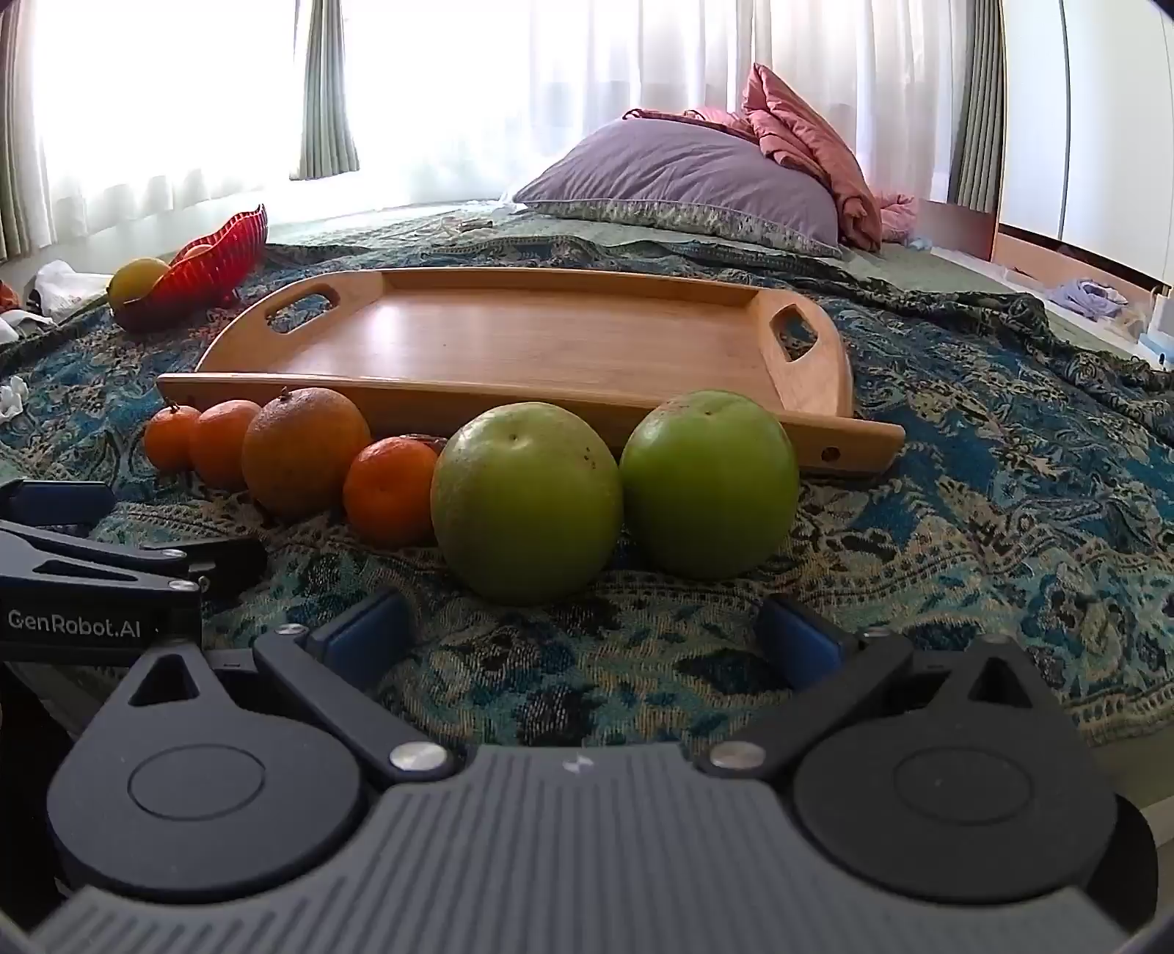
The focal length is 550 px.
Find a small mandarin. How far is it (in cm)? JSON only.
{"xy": [391, 490], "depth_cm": 16.4}
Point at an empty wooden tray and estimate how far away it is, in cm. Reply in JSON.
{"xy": [544, 338], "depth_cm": 32.7}
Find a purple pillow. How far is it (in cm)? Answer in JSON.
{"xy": [683, 180], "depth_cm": 92.2}
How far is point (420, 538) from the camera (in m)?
0.168
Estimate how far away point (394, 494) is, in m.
0.163
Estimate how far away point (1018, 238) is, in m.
1.133
